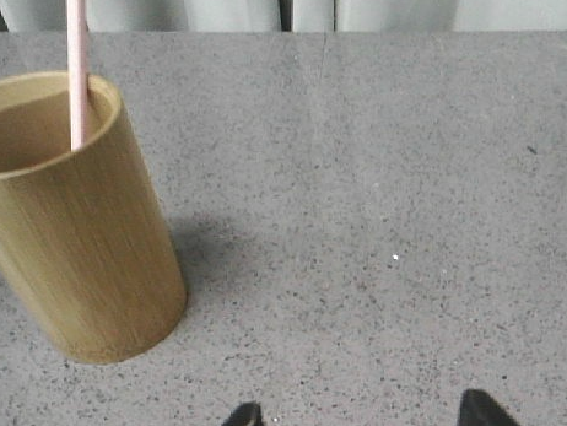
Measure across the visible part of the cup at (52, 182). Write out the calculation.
Actual size: about 14.8 cm
Opposite edges: (16, 76), (114, 362)
Apparent size = sqrt((114 - 16)^2 + (362 - 76)^2) = 302 px
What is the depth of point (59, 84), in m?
0.289
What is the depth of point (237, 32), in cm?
59.3
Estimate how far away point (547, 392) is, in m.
0.316
